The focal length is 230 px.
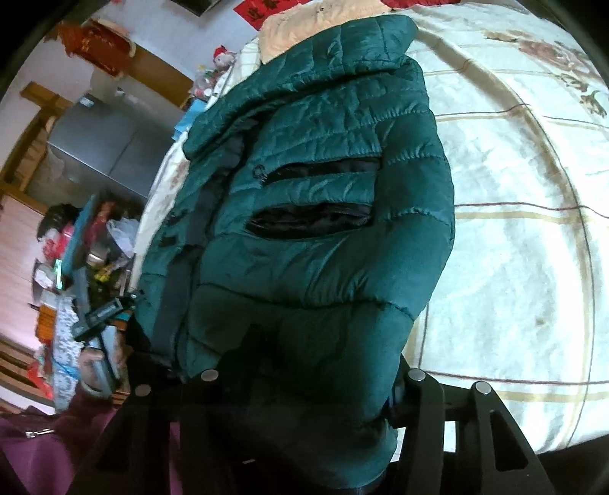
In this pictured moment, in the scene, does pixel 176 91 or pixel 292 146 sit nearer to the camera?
pixel 292 146

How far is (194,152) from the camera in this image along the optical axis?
34.7 centimetres

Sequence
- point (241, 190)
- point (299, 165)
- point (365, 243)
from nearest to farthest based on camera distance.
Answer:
1. point (365, 243)
2. point (299, 165)
3. point (241, 190)

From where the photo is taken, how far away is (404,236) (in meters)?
0.100

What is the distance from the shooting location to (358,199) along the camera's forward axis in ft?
0.434

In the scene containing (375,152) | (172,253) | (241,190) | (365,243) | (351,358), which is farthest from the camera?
(172,253)

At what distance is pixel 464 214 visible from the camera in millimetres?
113

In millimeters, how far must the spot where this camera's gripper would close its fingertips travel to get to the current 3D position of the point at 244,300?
50

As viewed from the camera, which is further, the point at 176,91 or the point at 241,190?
the point at 176,91

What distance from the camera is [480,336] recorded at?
9.1cm

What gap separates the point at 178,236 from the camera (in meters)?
0.279

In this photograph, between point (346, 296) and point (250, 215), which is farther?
point (250, 215)

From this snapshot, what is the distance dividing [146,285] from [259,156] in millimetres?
249

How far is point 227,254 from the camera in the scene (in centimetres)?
18.1

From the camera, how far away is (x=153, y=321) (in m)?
0.238

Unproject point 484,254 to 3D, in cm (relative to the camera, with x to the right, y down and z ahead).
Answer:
(9.7, -0.9, 10.1)

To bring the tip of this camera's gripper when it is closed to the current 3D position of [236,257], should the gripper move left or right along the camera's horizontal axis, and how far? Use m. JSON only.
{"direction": "left", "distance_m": 0.054}

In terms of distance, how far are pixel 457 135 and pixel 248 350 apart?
0.197 m

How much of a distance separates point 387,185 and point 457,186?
5.0 centimetres

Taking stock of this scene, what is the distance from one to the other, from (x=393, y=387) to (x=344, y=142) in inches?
6.30

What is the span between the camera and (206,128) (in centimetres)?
31.3

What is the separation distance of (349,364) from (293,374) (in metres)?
0.032

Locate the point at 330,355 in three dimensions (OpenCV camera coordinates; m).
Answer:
(0.010, 0.036, 0.094)

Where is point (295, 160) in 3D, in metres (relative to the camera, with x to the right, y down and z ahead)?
(-0.009, -0.091, 0.180)

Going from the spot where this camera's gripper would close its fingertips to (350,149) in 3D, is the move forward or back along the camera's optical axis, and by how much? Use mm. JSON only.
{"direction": "forward", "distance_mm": 21}

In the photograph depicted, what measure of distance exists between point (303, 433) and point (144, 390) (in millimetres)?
62

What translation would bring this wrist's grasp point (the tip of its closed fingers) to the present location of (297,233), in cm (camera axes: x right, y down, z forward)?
(-0.7, -6.0, 2.0)
